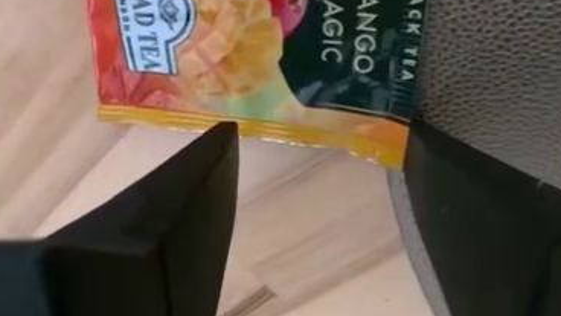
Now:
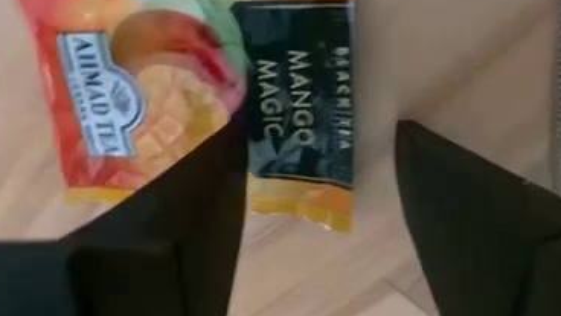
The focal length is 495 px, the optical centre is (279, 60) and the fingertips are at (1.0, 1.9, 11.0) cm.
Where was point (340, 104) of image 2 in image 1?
[410, 30]
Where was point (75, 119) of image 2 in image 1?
[116, 29]
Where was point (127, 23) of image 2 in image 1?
out of view
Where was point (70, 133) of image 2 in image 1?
[110, 44]
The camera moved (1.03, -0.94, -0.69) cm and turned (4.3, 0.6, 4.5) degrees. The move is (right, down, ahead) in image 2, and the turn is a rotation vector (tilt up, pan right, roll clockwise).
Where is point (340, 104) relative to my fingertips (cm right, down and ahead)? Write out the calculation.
Same point in image 1: (410, 30)
Lens distortion: small
With the camera's turn undone = (410, 30) rotated by (-4.3, -0.6, -4.5) degrees = (403, 57)
Shift in x = 403 - 340 = 63 px
Pixels from centre = 403 - 279 = 124 px
Depth = (focal length × move right - pixels from centre × move ahead) / shift = (495 × 1.03 - 124 × (-0.69)) / 63 = (509.85 - (-85.56)) / 63 = 595.41 / 63 = 9.5 cm
Right of the camera = (x - centre x) × depth / focal length = (340 - 279) × 9.5 / 495 = 1.2 cm
Down from the camera = (y - centre y) × depth / focal length = (104 - 60) × 9.5 / 495 = 0.8 cm
Offset = (right, down, depth) - fingertips = (1.2, 0.8, 9.5) - (1.0, 1.9, 11.0) = (0.2, -1.1, -1.5) cm
Between the fingers? maybe
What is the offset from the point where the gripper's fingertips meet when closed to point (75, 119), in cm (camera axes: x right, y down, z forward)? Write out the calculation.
Same point in image 1: (116, 29)
Lens distortion: small
With the camera's turn undone = (116, 29) rotated by (-4.3, -0.6, -4.5) degrees = (110, 79)
Shift in y = 79 - 119 = -40 px
Pixels from centre = 79 - 60 = 19 px
Depth = (focal length × move down - pixels from centre × move ahead) / shift = (495 × (-0.94) - 19 × (-0.69)) / (-40) = (-465.3 - (-13.11)) / (-40) = -452.19 / (-40) = 11.3 cm
Right of the camera = (x - centre x) × depth / focal length = (75 - 279) × 11.3 / 495 = -4.7 cm
Down from the camera = (y - centre y) × depth / focal length = (119 - 60) × 11.3 / 495 = 1.3 cm
Offset = (right, down, depth) - fingertips = (-4.7, 1.3, 11.3) - (1.0, 1.9, 11.0) = (-5.7, -0.6, 0.3) cm
Between the fingers? no
